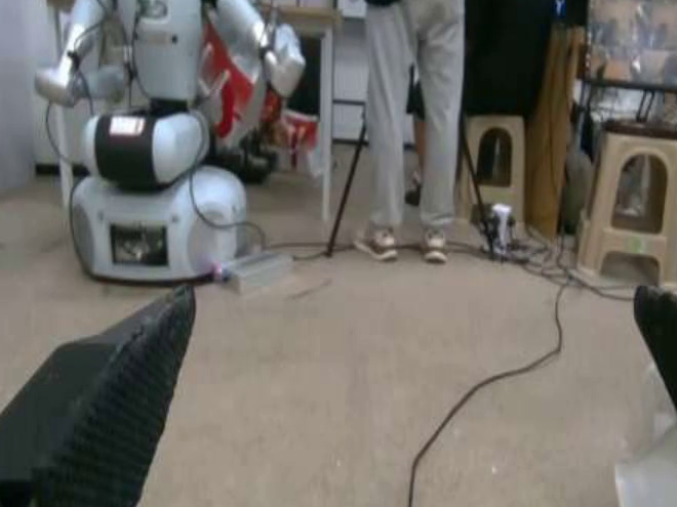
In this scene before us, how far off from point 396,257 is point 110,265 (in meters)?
0.970

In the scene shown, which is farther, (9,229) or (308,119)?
(308,119)

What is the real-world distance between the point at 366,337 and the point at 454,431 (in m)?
0.397

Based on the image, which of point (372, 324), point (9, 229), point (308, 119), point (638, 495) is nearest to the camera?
point (638, 495)

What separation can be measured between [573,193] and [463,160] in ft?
1.797

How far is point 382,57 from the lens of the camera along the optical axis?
67.56 inches

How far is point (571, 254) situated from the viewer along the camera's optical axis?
1996 mm

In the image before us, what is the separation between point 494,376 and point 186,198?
98.2 centimetres

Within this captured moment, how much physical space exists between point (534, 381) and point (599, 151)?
0.952 metres

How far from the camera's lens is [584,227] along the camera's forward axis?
6.138 ft

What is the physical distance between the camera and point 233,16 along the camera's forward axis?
150.1 cm

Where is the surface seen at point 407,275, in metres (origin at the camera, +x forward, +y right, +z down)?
(1.777, 0.254, 0.059)

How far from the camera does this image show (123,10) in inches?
57.98

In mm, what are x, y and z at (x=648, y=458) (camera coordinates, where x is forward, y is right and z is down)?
(656, 433, 214)

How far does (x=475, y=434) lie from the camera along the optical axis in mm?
1029

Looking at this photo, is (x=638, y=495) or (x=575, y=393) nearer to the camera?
(x=638, y=495)

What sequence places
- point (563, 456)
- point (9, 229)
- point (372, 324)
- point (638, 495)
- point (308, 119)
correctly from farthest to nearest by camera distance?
point (308, 119)
point (9, 229)
point (372, 324)
point (563, 456)
point (638, 495)

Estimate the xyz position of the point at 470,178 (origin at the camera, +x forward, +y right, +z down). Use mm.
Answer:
(2184, 586, -244)

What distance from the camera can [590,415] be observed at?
1.089m

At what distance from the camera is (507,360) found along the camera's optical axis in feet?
4.228

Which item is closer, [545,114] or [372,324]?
[372,324]

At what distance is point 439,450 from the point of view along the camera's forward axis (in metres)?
0.984

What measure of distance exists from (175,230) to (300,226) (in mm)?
697
